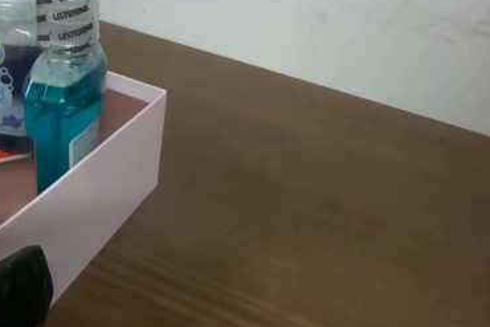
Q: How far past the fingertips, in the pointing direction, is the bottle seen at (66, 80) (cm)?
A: Roughly 14.5 cm
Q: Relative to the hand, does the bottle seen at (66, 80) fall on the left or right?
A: Left
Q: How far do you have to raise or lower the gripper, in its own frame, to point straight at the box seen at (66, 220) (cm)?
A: Down by 8.3 cm
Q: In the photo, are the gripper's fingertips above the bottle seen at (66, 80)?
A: No
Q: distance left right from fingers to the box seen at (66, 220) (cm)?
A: Left by 10.7 cm
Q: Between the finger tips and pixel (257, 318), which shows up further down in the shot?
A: Pixel (257, 318)
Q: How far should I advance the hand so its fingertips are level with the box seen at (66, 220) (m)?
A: Roughly 0.121 m
